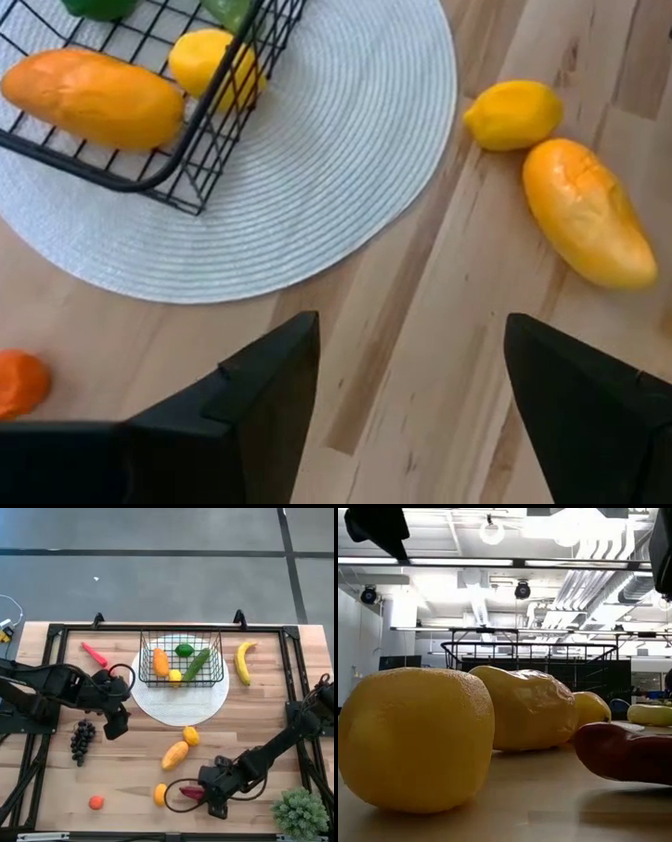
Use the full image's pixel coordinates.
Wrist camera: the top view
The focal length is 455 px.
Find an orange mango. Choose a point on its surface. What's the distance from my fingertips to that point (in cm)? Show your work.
Where the fingertips would meet: at (421, 335), depth ≈ 11.0 cm
Orange mango: at (92, 96), depth ≈ 28.2 cm
Ahead = object depth - fingertip depth = 28.2 - 11.0 = 17.2 cm
Right of the fingertips ≈ -19.0 cm
Down from the fingertips ≈ -11.9 cm
Total distance = √(ahead² + right² + down²) = √(17.2² + (-19.0)² + (-11.9)²) = 28.3 cm
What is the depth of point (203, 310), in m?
0.309
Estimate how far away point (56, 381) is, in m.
0.295
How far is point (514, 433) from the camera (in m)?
0.303
